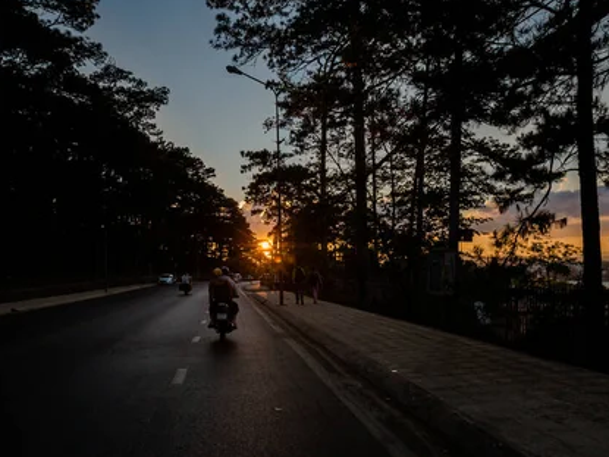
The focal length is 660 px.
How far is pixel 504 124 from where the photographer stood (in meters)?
10.9

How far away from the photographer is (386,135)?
1277 cm

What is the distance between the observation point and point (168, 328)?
18710 millimetres

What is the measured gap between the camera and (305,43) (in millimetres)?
17820

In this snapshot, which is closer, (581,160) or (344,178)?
(581,160)

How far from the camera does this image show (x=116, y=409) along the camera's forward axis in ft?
24.7

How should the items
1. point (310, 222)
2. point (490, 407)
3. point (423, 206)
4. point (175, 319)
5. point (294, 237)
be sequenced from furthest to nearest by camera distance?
point (294, 237)
point (310, 222)
point (423, 206)
point (175, 319)
point (490, 407)

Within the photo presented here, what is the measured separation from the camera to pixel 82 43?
41.3 meters

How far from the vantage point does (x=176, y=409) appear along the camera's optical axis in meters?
7.58

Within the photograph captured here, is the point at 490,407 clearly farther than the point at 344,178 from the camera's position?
No

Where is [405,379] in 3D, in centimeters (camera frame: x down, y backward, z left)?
(197, -864, -132)

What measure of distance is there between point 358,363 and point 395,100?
4523 mm

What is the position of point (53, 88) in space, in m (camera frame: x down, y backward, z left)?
(-9.09, -42.98, 16.37)

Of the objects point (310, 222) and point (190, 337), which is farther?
point (310, 222)

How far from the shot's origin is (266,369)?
10.9 meters

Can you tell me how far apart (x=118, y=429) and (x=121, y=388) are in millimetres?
2395

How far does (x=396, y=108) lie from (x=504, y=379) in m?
5.03

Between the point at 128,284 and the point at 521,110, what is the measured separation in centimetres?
6716

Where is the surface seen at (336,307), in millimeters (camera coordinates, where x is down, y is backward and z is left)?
(3126, -26143, -1275)

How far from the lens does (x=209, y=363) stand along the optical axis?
37.6ft

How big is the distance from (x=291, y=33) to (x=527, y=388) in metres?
11.0

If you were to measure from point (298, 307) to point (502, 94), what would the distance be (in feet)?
59.4

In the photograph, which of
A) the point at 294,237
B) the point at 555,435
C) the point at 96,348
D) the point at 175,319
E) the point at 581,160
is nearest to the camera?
the point at 555,435
